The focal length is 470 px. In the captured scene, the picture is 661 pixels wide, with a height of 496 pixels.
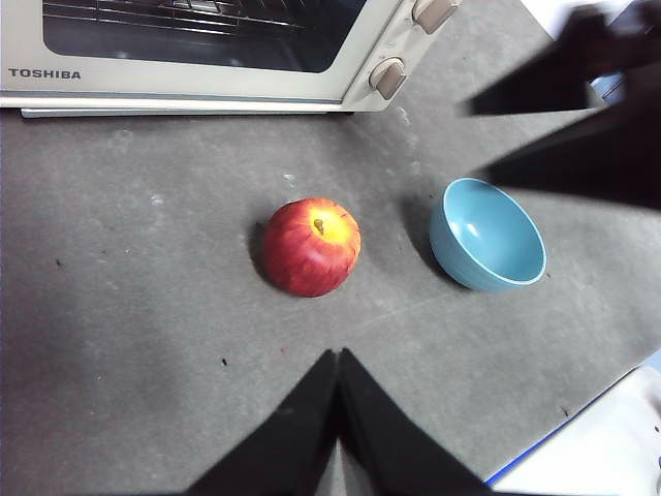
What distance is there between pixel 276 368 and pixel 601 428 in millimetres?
332

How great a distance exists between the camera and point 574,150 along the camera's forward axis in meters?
0.20

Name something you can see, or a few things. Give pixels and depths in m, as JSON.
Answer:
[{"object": "apple", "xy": [310, 248], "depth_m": 0.335}, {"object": "bowl", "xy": [488, 233], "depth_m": 0.506}]

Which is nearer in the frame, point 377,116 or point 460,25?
point 377,116

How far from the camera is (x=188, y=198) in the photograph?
0.38 meters

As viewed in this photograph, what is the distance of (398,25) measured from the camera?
0.41 m

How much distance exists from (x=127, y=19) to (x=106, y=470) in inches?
10.81

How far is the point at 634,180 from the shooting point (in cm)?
18.7

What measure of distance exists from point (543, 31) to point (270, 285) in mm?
972

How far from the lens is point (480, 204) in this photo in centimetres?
49.6

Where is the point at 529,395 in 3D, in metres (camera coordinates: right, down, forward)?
(0.176, 0.135, 0.435)

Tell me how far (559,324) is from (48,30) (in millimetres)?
520

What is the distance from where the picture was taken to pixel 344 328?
382 millimetres

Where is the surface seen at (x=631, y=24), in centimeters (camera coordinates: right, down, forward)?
(15.3, -11.7, 24.4)

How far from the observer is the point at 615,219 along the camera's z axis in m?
0.70

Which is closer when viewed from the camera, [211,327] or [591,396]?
[211,327]

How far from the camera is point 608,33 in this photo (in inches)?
9.88

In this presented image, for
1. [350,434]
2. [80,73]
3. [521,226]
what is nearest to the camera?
[350,434]
